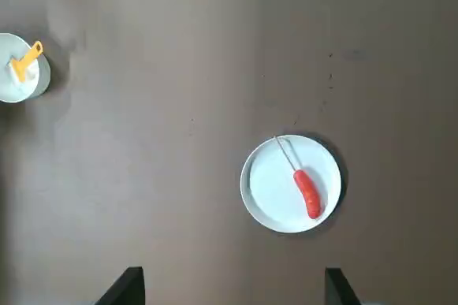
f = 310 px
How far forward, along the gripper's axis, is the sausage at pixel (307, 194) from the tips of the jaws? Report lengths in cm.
Approx. 39.1cm
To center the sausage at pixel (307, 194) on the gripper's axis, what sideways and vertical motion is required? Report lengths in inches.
4.1in to the right, 1.8in down
